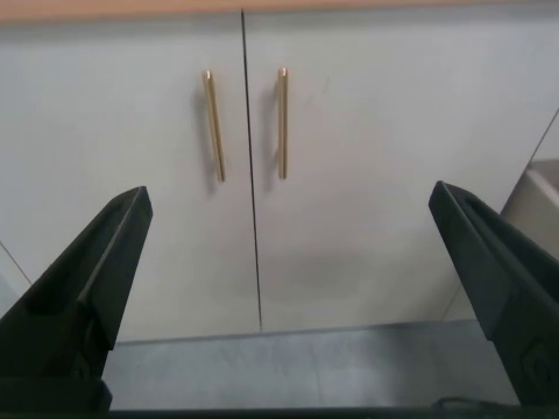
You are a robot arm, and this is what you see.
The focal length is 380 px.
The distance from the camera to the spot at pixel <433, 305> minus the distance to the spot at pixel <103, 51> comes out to 40.9 cm.
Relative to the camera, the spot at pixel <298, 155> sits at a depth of 50.2 cm.
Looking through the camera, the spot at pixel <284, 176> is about 48.6 cm away.
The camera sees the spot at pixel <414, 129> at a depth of 48.7 cm.
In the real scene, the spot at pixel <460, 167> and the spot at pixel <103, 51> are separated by 46.8 cm, point to point.
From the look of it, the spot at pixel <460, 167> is 53.9 cm from the camera.
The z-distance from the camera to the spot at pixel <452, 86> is 45.1 cm.
